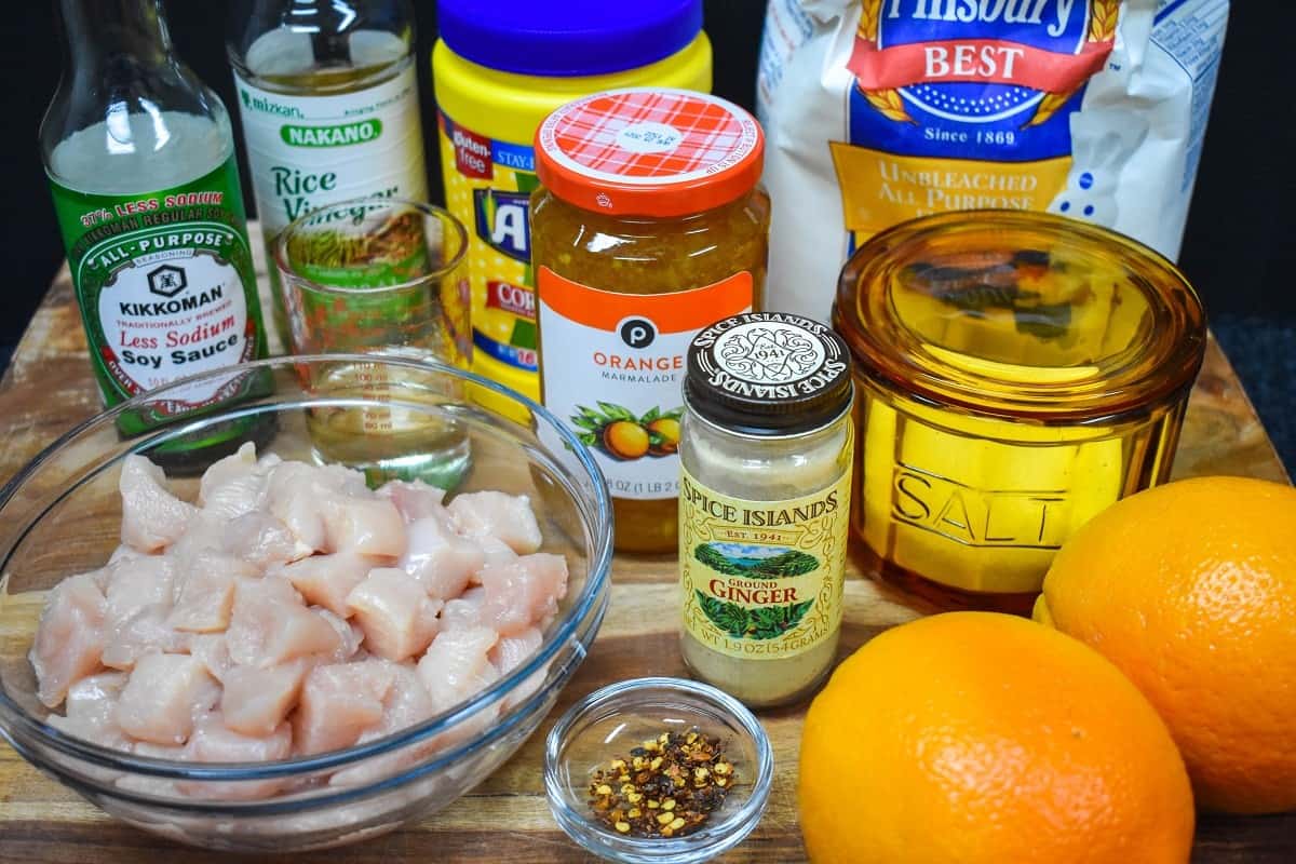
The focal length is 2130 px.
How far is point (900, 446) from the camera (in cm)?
68.8
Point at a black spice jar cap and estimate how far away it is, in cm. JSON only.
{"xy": [769, 375], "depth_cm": 61.2}
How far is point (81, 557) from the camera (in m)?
0.698
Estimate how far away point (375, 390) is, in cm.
73.8
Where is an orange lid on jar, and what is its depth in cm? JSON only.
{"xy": [649, 151], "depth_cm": 67.2}
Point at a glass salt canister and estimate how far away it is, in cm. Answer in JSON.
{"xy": [1009, 393], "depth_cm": 65.5}
